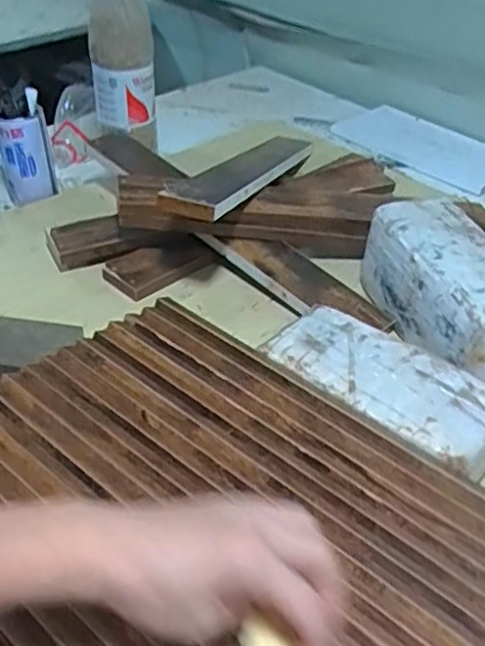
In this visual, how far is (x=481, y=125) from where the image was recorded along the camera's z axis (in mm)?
1146

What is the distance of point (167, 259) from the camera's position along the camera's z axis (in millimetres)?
780

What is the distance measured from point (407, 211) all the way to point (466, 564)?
39.2cm

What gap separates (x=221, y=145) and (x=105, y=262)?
1.299ft

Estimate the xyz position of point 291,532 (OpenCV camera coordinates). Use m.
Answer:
(0.027, 0.116, 0.374)

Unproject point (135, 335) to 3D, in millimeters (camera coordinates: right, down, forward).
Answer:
(-97, 12, 610)

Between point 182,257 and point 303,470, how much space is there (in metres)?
0.356

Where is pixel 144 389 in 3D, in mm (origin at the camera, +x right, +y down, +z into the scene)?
(-81, 55, 559)

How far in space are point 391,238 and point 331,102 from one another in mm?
661

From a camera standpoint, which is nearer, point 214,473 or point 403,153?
point 214,473

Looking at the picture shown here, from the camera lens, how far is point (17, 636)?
1.279ft

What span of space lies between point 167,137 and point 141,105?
17.8 centimetres

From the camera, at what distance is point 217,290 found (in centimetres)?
77.1

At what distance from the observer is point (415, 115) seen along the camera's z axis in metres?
1.215

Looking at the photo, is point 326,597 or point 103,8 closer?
point 326,597

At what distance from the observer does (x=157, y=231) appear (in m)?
0.762

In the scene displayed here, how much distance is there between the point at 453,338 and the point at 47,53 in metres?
1.242

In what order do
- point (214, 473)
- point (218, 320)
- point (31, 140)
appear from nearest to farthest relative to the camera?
1. point (214, 473)
2. point (218, 320)
3. point (31, 140)

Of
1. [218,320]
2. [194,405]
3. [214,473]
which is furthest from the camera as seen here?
[218,320]

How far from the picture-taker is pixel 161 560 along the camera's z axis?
33.5cm

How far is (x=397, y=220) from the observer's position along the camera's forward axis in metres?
0.710

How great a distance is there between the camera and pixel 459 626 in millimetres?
416

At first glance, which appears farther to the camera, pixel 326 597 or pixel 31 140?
pixel 31 140
